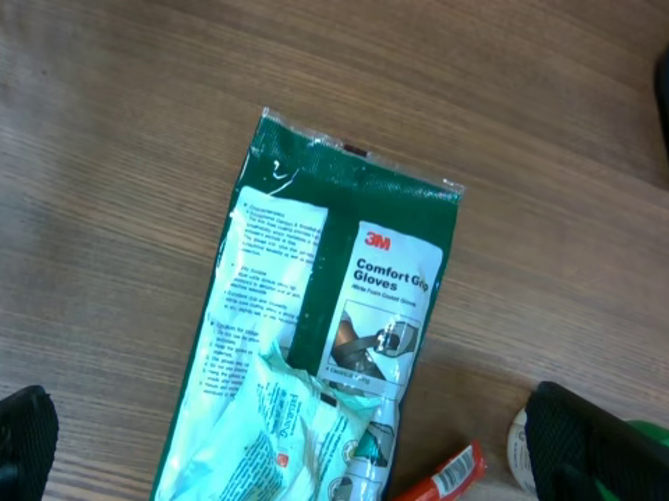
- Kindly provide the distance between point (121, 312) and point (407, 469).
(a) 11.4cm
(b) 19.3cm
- b
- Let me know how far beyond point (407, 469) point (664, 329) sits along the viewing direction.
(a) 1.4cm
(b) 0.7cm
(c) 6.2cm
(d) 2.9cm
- c
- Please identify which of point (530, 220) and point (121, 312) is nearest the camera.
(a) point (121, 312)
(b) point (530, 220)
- a
